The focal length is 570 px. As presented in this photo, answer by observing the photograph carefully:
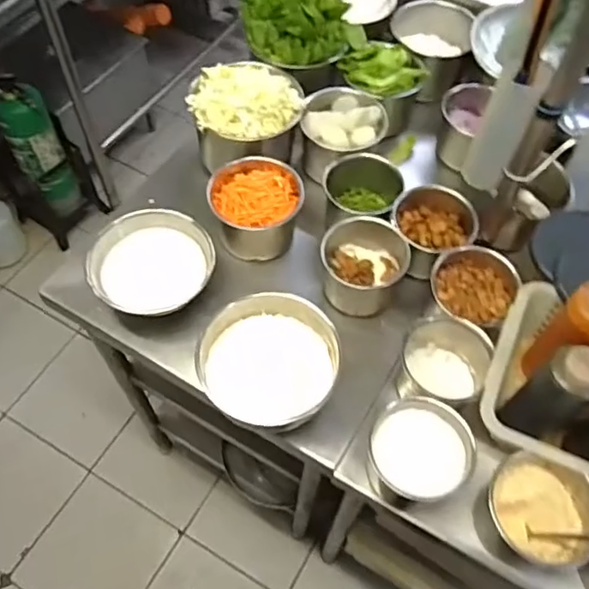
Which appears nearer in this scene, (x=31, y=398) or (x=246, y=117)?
(x=246, y=117)

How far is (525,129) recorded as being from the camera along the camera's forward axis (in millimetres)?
658

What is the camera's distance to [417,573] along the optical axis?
3.412 feet

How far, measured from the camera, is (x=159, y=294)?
81.4 cm

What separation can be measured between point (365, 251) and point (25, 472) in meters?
1.197

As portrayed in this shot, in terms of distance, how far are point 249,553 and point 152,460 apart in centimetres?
36.4

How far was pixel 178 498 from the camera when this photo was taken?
1.549 metres

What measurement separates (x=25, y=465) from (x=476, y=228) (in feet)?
4.378

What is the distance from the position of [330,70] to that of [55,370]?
1177 millimetres

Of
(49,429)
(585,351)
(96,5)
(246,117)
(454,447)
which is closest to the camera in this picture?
(585,351)

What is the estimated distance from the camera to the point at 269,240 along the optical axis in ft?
2.963

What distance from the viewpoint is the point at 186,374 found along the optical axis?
775 millimetres

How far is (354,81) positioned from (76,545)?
1303 mm

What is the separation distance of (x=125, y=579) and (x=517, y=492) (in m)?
1.157

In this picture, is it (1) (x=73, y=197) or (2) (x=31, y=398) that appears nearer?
(2) (x=31, y=398)

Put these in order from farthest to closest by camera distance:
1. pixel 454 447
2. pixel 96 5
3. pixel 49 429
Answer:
1. pixel 96 5
2. pixel 49 429
3. pixel 454 447

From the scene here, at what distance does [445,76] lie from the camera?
1.061 meters

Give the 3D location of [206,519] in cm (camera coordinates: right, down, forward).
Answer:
(-23.8, 60.8, 152.9)

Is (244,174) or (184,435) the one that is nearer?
(244,174)

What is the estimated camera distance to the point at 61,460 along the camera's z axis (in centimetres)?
157.4

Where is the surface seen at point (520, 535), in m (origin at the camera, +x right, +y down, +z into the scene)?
(0.266, 0.284, 0.663)

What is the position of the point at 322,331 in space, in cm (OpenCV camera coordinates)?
(3.6, 4.9, 73.6)

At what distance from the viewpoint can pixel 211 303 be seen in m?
0.855
